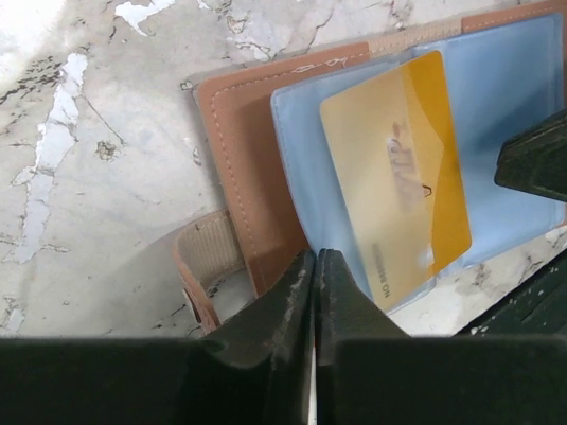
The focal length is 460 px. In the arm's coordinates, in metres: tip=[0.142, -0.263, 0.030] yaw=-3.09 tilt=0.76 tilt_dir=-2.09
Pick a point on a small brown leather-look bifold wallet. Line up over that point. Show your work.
Small brown leather-look bifold wallet: at (249, 237)
Spot straight below the gripper: (297, 241)
Gap right in the picture: about -0.019 m
Gap up in the picture: about 0.005 m
Picture right, in the arm's axes = (cos(yaw), sin(yaw)) = (cos(-3.09), sin(-3.09)) = (-0.999, -0.052)
Picture up, in the arm's axes = (-sin(yaw), cos(yaw)) = (0.052, -0.999)
Move = gap right * picture right + gap up * picture up = -0.019 * (-0.999, -0.052) + 0.005 * (0.052, -0.999) = (0.019, -0.004) m
Target = tip + move = (0.142, -0.263) + (0.019, -0.004) = (0.161, -0.267) m
Distance to move = sqrt(0.019^2 + (-0.004)^2) = 0.019 m
Lined up already (within 0.02 m)? 0.019 < 0.02, so yes
